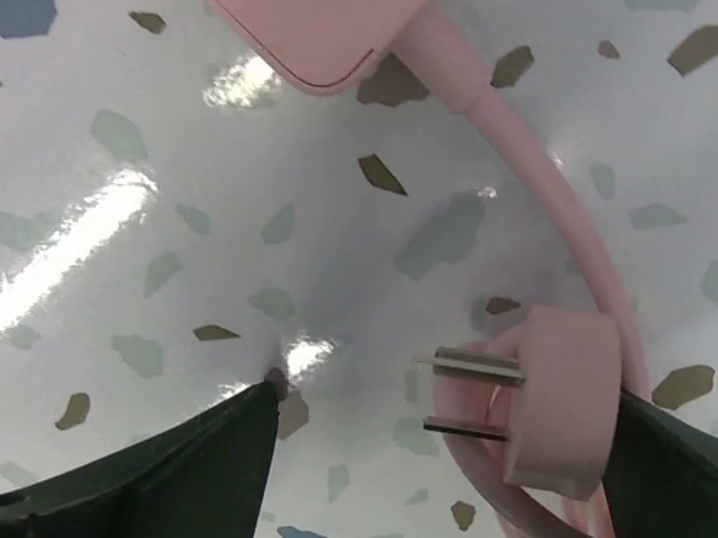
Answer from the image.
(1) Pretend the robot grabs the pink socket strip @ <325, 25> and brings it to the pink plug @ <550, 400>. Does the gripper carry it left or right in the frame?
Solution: Right
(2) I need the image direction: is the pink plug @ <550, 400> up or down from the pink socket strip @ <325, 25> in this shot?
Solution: Down
